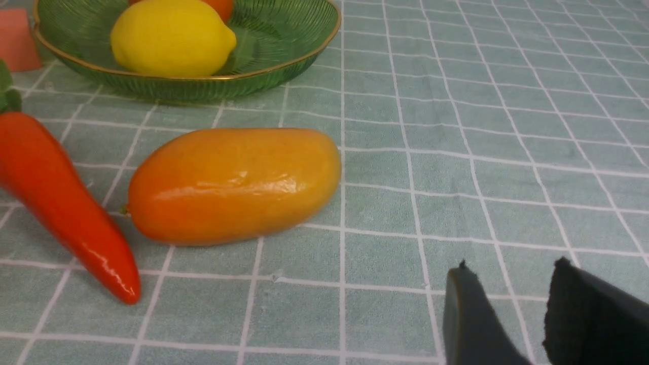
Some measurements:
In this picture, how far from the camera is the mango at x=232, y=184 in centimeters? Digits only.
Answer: 23.5
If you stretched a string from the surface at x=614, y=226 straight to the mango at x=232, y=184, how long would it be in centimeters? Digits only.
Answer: 24.7
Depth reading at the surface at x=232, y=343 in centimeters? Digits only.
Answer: 22.1
